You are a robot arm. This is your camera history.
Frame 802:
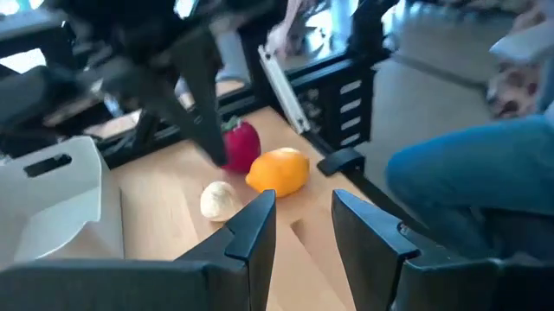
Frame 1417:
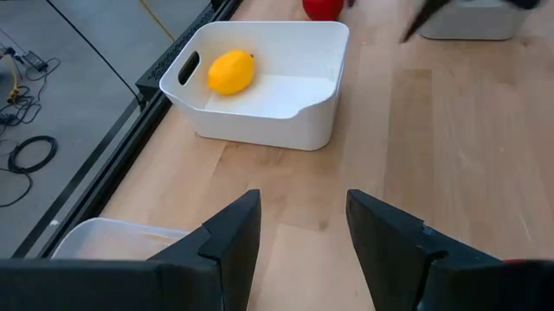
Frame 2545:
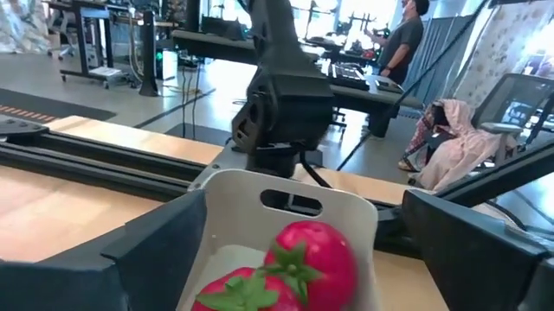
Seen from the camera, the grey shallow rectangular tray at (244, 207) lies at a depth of 25 cm.
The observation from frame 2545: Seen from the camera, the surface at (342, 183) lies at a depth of 41 cm.
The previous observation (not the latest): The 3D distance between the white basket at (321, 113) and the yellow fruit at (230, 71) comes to 15 cm.
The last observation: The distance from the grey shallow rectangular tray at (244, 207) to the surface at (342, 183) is 21 cm.
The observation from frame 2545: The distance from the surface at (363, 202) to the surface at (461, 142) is 216 cm.
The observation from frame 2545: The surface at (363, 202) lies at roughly 23 cm from the camera.
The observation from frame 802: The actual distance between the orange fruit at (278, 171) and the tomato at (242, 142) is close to 7 cm.
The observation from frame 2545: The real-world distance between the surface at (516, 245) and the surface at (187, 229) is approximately 9 cm.
